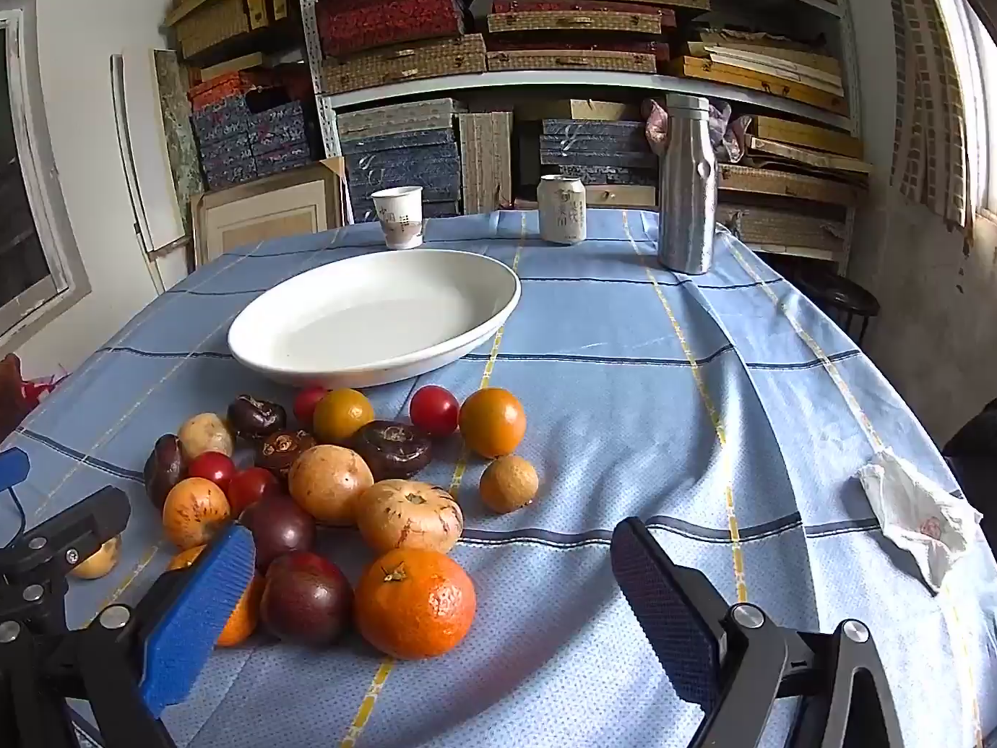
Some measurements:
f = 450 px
### Suppose the tan round fruit at (509,484) is pushed on its right side, camera view. Does it slide toward the glossy red round fruit at (248,484)?
yes

### Using only one horizontal arrow key, which one, right or left, walks a crosshair from the glossy red round fruit at (248,484) onto the tangerine at (413,598)?
right

### Moving your eyes upward from the bottom of the picture, which do you hit first: the glossy red round fruit at (248,484) or the tangerine at (413,598)?
the tangerine

